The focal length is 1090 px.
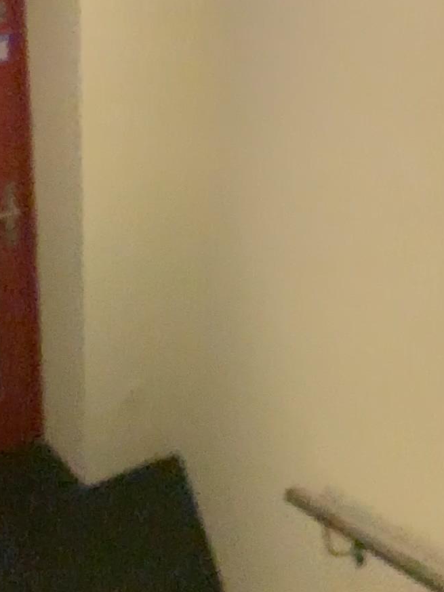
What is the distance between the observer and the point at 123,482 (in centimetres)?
384

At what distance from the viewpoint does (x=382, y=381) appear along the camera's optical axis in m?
2.05

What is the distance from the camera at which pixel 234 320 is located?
10.1 feet

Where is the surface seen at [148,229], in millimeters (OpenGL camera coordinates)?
(-232, 211, -3463)

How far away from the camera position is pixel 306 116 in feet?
7.77

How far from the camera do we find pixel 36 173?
339cm

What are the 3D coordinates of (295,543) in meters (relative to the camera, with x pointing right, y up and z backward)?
(0.18, -0.60, -2.65)

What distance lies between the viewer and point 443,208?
1.74 metres

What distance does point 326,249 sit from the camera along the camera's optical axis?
7.59 feet

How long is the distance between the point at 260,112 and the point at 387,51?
2.66ft

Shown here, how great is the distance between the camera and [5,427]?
387 centimetres

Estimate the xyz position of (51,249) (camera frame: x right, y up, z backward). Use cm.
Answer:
(-53, 15, -341)

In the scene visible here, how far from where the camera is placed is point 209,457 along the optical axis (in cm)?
349
